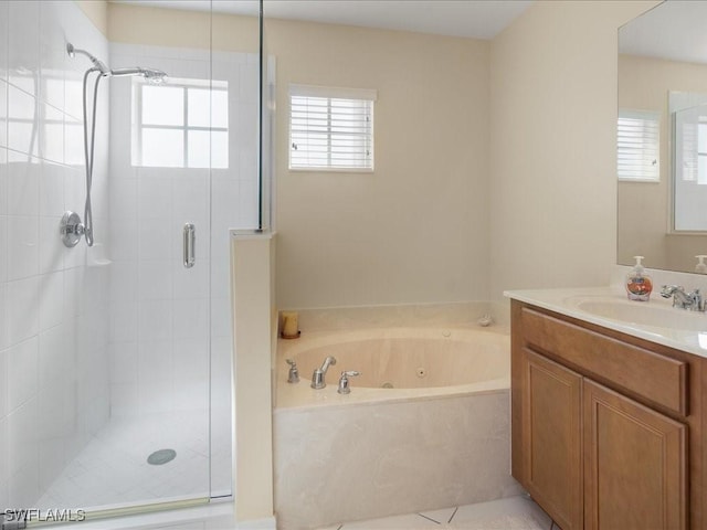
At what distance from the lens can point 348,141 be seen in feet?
8.87

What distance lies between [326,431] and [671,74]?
1947 millimetres

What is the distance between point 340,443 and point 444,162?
1.97m

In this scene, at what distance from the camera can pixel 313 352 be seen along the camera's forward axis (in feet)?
7.66

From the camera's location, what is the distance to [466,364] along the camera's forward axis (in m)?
2.47

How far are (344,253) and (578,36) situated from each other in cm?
174

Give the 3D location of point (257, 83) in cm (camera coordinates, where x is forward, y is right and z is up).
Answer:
(201, -47, 89)

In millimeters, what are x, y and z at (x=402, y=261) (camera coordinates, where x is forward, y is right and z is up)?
(2787, 335, 26)

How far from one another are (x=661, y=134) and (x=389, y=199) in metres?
1.49

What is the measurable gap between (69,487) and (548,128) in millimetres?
2875

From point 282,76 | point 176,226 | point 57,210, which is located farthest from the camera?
point 282,76

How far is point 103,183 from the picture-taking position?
2.02 m

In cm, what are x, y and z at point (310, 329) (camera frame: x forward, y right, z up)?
(266, -28, -42)

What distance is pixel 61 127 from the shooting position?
1.78 meters

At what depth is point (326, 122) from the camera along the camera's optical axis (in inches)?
105

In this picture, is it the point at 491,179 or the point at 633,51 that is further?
the point at 491,179

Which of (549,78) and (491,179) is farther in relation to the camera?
(491,179)

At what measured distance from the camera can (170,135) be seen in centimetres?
219

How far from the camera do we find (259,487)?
154cm

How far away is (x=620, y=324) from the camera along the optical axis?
46.1 inches

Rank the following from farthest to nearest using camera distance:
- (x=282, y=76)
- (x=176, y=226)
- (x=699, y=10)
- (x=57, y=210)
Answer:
(x=282, y=76), (x=176, y=226), (x=57, y=210), (x=699, y=10)

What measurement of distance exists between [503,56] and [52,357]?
10.0 ft

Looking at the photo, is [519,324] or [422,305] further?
[422,305]
